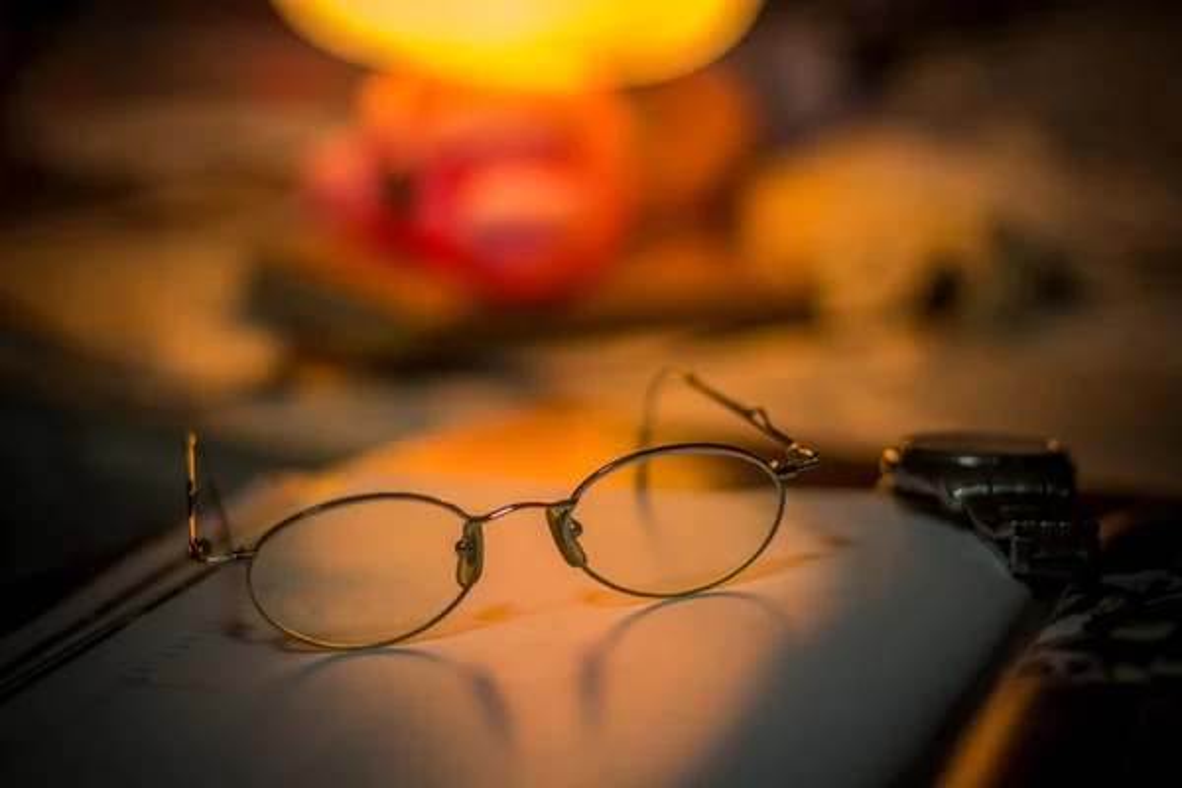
In the real scene, the thin metal eyeglass frame at 554,507 and the wristwatch at 1001,497 are separated by ten centimetres, point to point.
The wristwatch appears at a camera distance of thirty-two centimetres.
The distance from the camera to the round eyeglass lens at 359,570 is thirty-two centimetres.
The round eyeglass lens at 359,570 and the eyeglasses at 442,542 are two centimetres apart.
The Euclidean distance from the spot at 87,658 to the spot at 999,645 measures seventeen centimetres.
The vector from the spot at 944,623 to the spot at 985,580 has a length of two centimetres.
